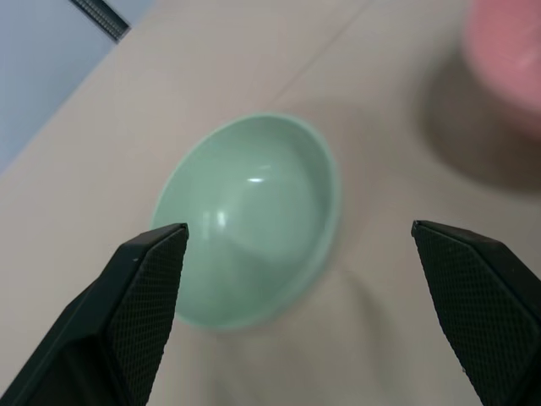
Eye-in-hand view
Who's farther from the camera here, the spot at (x=451, y=336) or the spot at (x=500, y=200)?
spot at (x=500, y=200)
what is distance of the spot at (x=456, y=320) to the camera
[cm] Leave out the unit.
8
Which is more close to camera, the spot at (x=270, y=254) or the spot at (x=322, y=323)?
spot at (x=322, y=323)
Measure the spot at (x=270, y=254) to the spot at (x=451, y=336), straight line. [cm] Leave out the unit.
15
